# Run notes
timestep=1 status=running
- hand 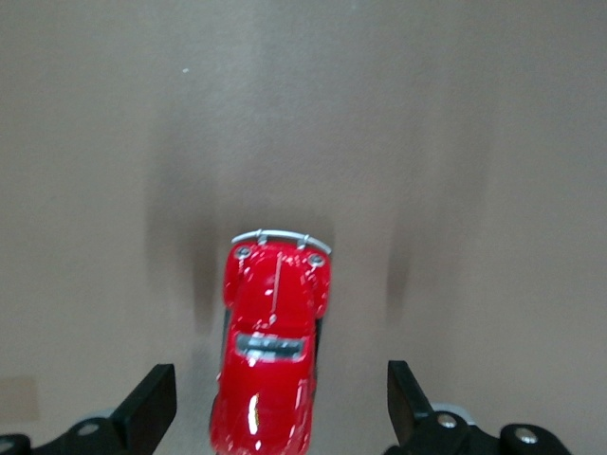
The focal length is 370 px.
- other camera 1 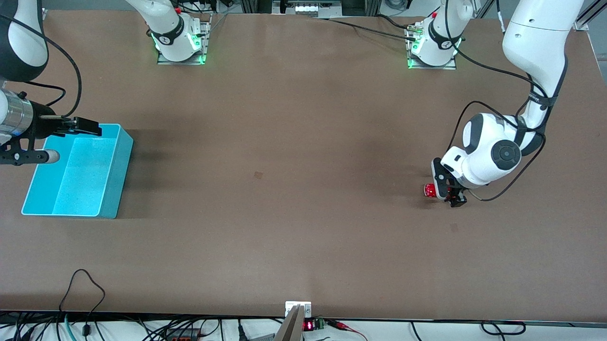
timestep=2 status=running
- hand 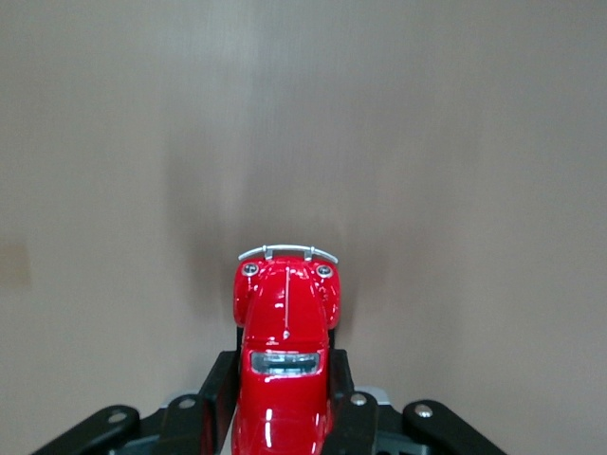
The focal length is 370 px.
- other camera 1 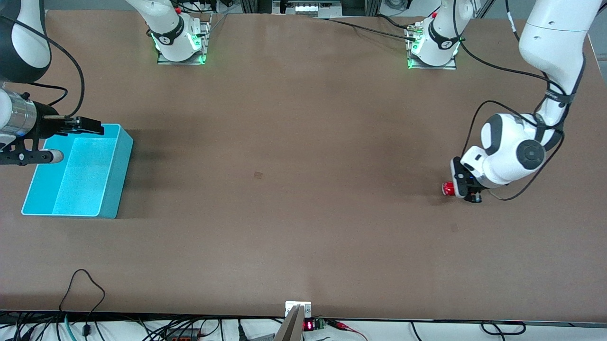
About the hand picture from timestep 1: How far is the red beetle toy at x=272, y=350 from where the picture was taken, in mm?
138 mm
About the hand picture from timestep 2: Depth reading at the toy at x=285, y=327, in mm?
131 mm
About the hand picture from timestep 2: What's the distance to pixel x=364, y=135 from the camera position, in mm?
162 mm
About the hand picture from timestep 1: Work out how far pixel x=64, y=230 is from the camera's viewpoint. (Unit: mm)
164 mm
